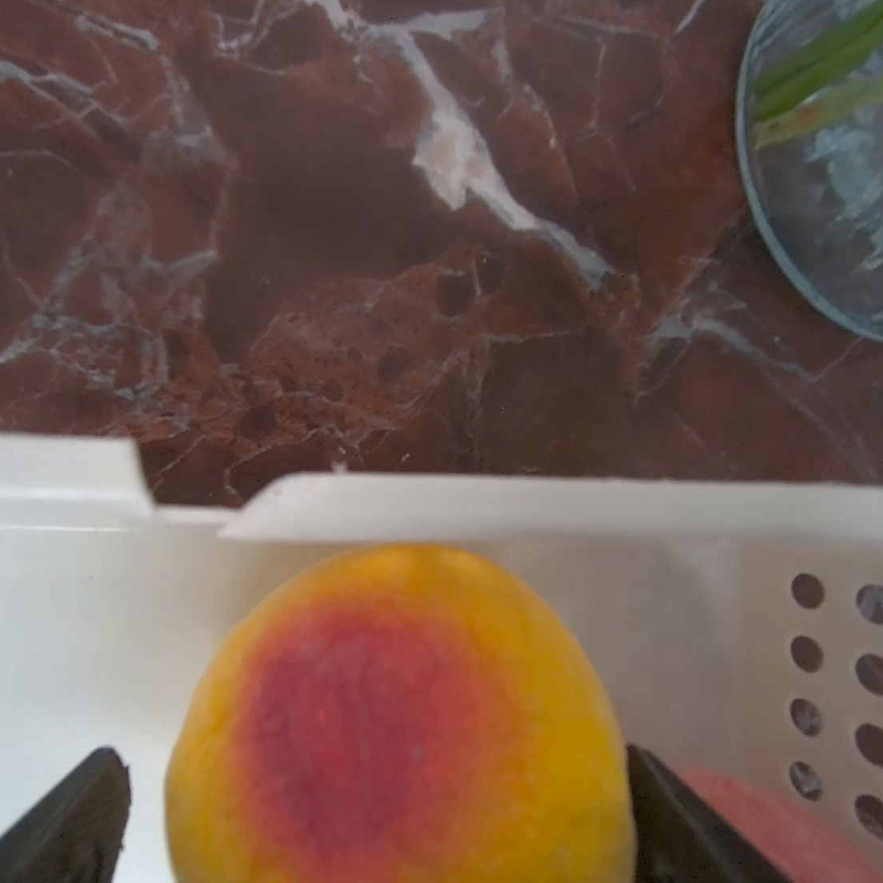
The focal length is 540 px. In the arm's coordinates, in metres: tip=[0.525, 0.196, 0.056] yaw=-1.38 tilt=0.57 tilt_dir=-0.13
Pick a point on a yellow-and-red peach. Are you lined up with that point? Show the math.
Yellow-and-red peach: pixel (396, 746)
Going straight down, the gripper lands at: (369, 772)
Error right in the image: about -0.001 m
Error up in the image: about 0.014 m
Image right, in the arm's axes = (cos(yaw), sin(yaw)) = (cos(-1.38), sin(-1.38)) = (0.190, -0.982)
Image up, in the arm's axes = (-sin(yaw), cos(yaw)) = (0.982, 0.190)
Move = error right * image right + error up * image up = -0.001 * (0.190, -0.982) + 0.014 * (0.982, 0.190) = (0.014, 0.004) m
Goal = tip + move = (0.525, 0.196) + (0.014, 0.004) = (0.539, 0.200) m
Distance to move = sqrt(0.014^2 + 0.004^2) = 0.015 m
Lined up (within 0.02 m)? 0.015 < 0.02, so yes
